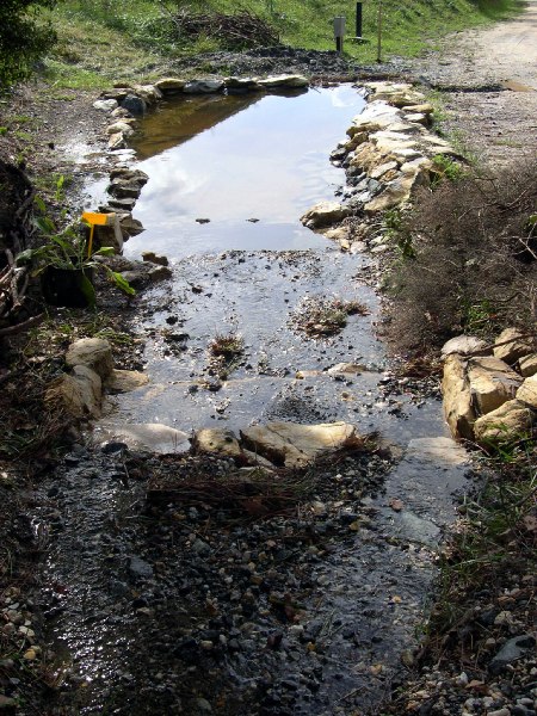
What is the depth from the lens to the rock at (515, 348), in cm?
597.3
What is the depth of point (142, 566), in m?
4.188
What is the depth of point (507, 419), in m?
5.164
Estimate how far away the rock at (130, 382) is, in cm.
643.4
